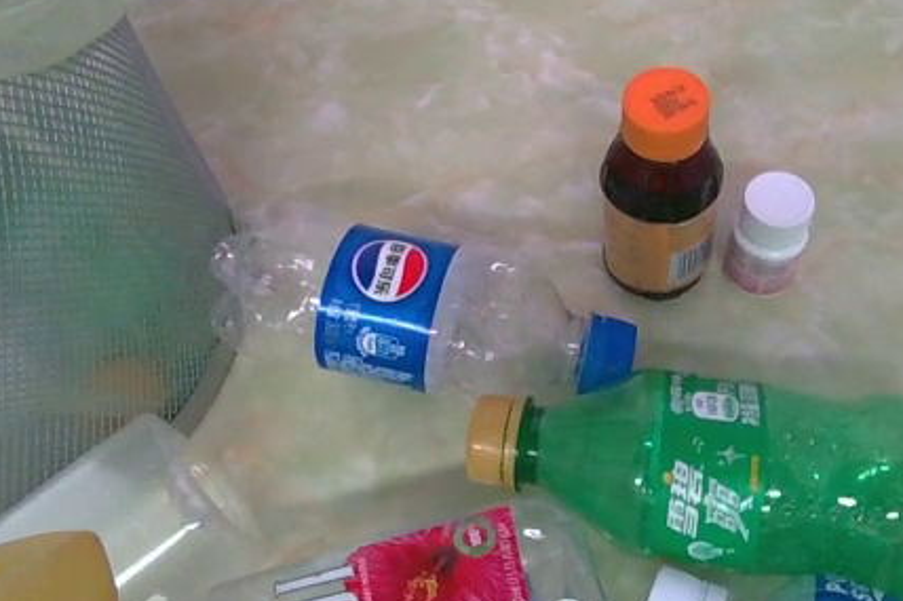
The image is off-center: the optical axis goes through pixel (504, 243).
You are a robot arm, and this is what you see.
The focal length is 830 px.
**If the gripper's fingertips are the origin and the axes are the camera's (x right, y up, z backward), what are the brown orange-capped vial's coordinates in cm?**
(5.1, 6.2, -18.2)

